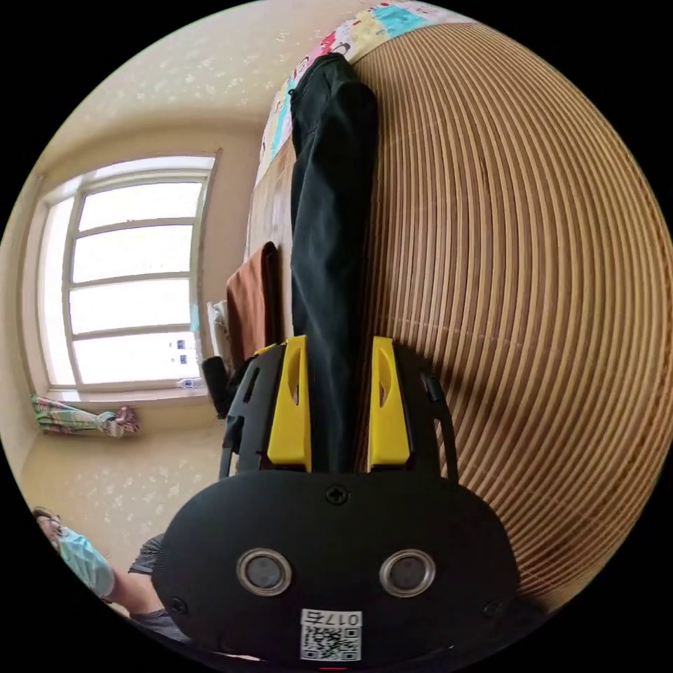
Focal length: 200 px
Depth of point x=199, y=191 from the viewer in m? Roughly is fine.
Answer:
1.3 m, roughly.
Find which of point x=195, y=465 and point x=171, y=390 lies farther from the camera.
Answer:
That's point x=171, y=390.
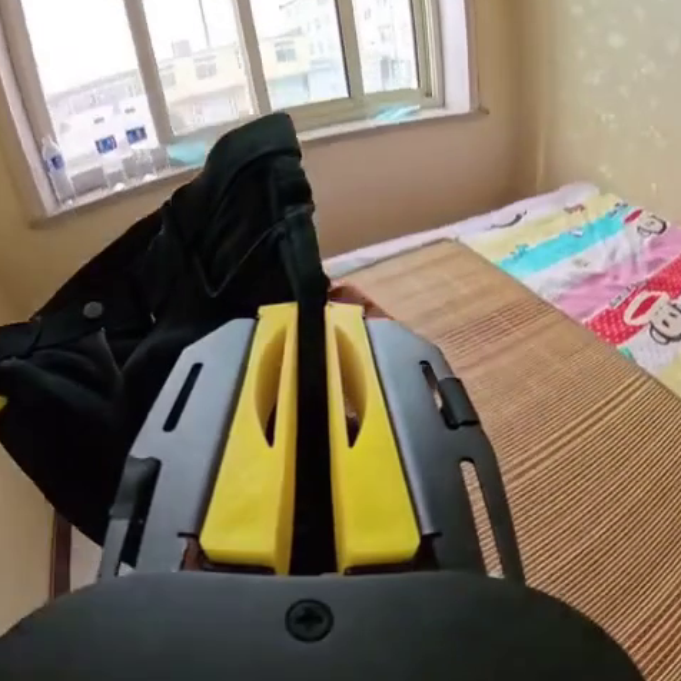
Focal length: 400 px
Depth of point x=485, y=30 from the viewer in m? Roughly is fine.
Answer:
1.7 m, roughly.
Find which of point x=584, y=441 and point x=538, y=565 lies farther from the camera.
Answer:
That's point x=584, y=441.
